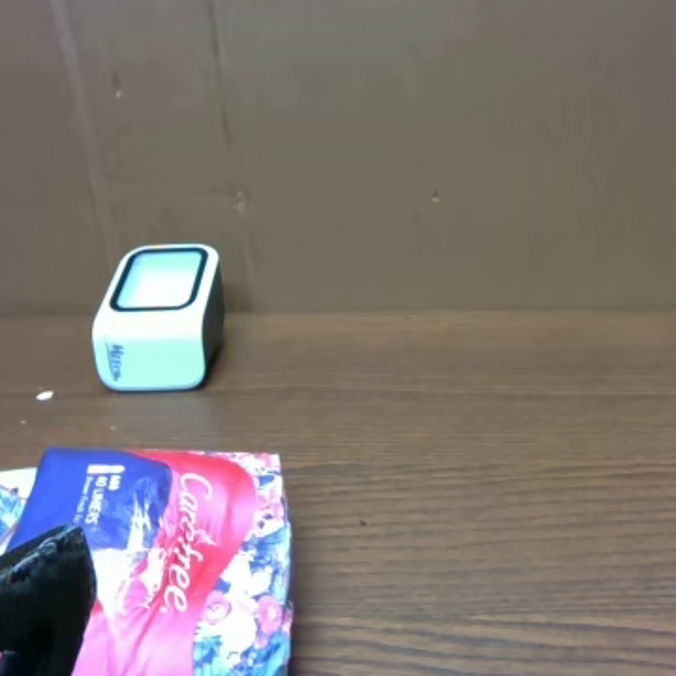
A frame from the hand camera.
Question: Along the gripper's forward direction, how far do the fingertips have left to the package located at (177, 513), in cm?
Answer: 14.2 centimetres

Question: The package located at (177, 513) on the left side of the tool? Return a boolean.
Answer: True

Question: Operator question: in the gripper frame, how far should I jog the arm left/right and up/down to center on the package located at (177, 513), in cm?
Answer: Left by 9.3 centimetres / down by 11.5 centimetres

